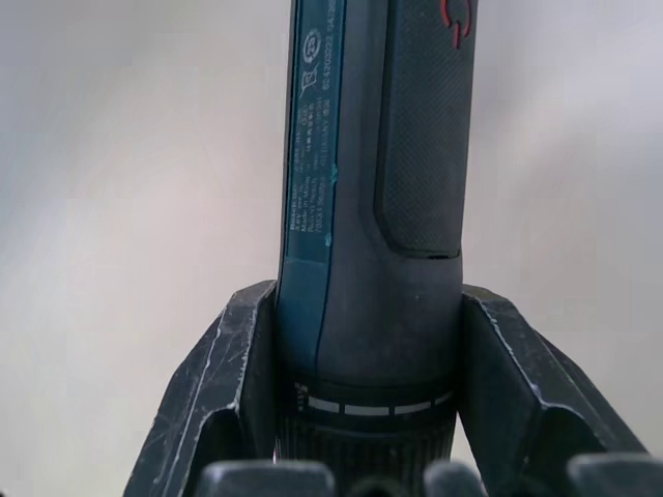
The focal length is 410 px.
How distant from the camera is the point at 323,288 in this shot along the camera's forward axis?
68 millimetres

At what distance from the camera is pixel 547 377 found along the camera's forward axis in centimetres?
6.1

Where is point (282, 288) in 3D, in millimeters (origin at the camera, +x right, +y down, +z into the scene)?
(-9, 7, 75)

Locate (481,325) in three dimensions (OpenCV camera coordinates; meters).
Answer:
(0.027, 0.014, 0.073)

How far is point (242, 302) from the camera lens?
0.078m

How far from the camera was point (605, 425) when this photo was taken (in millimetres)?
56

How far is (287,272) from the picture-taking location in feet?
0.243

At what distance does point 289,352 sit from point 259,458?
0.018 metres

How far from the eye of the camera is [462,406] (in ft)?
0.261

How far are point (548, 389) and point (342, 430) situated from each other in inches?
1.31

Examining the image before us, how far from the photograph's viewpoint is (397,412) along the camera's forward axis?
7.0cm

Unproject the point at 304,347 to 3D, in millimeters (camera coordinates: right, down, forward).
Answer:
(-5, 17, 71)

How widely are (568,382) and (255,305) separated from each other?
0.053 meters

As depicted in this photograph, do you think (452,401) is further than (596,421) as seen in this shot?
Yes

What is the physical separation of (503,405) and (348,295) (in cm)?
3.1

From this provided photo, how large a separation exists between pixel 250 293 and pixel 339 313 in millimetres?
23

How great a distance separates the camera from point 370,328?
69 mm

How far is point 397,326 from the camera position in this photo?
7.0cm
